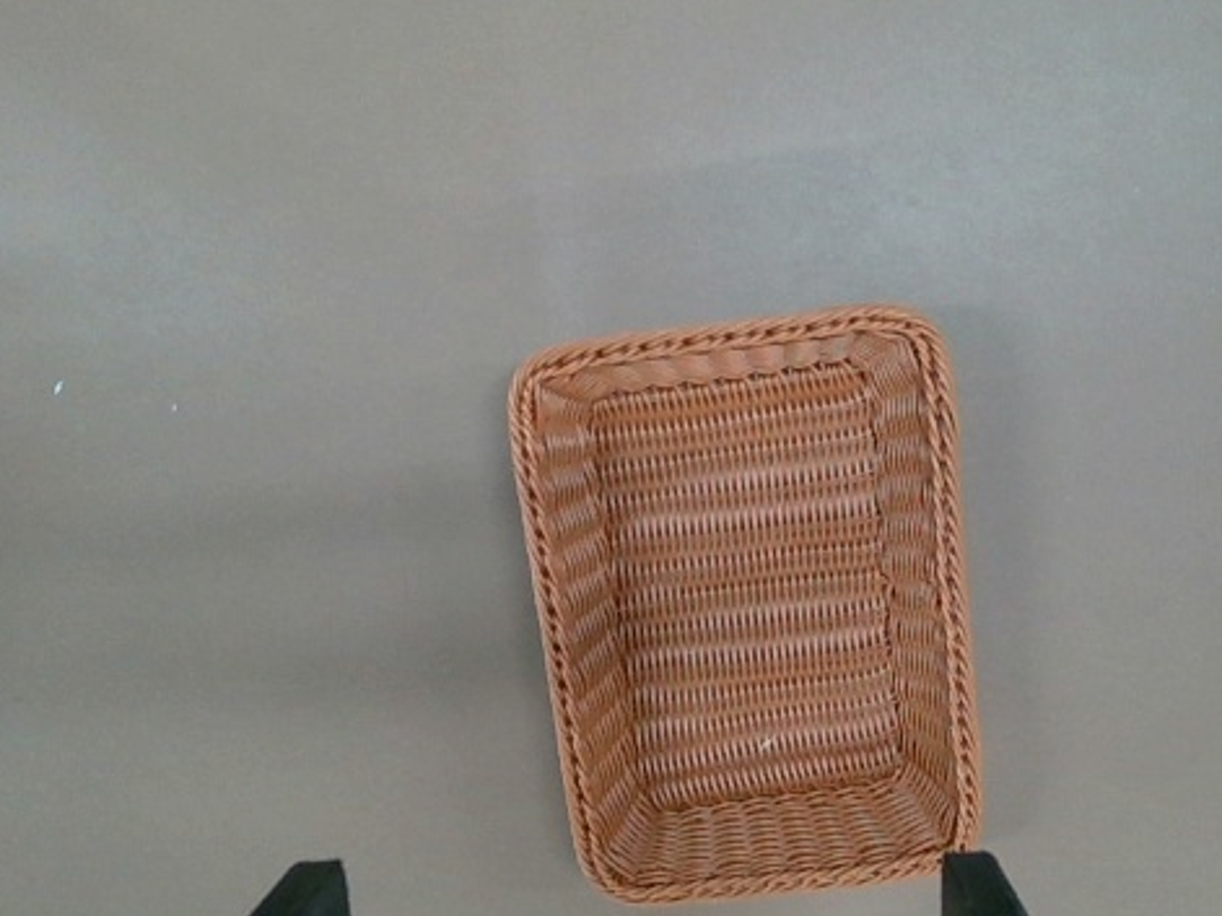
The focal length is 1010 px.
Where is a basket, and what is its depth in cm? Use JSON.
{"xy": [740, 496], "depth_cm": 61.4}
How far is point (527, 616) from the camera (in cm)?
63.4
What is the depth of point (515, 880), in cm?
66.8
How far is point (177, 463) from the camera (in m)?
0.623
